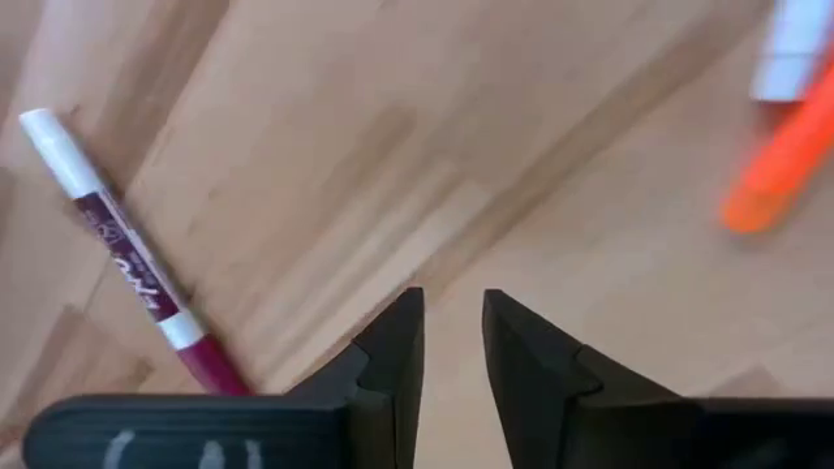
- Would a gripper starting at the right edge of the image have more or less risk of hitting the magenta marker located at (203, 357) than one at the left edge?
A. more B. less
- B
- Would the orange marker located at (786, 163) need a longer hook than the magenta marker located at (203, 357) to pull it in to the camera?
A. no B. yes
- A
- Which way should the wrist camera pan, left or right, to bring the magenta marker located at (203, 357) to the middle of the image?
A. right B. left
- B
- If the image centre were the origin and the x-axis pointed right, would the orange marker located at (786, 163)'s x value be negative or positive?
A. positive B. negative
- A
- If this scene were split into depth-ordered layers for compositing, would the layer for the magenta marker located at (203, 357) sit above the layer for the orange marker located at (786, 163)?
A. no B. yes
- A
- Scanning the photo bottom row first and moving up, which gets encountered later, the orange marker located at (786, 163) or the magenta marker located at (203, 357)?
A. the orange marker B. the magenta marker
- A
